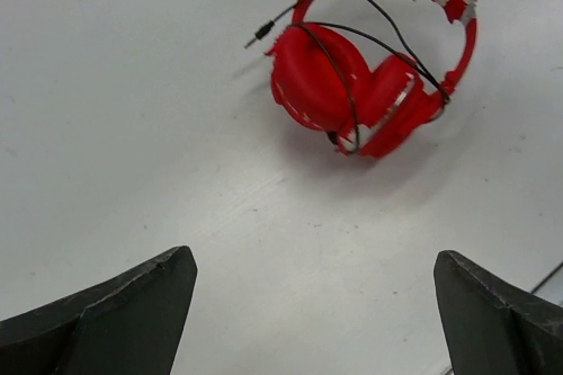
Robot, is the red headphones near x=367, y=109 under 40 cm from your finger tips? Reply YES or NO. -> YES
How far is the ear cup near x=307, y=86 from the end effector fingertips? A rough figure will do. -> About 22 cm straight-line.
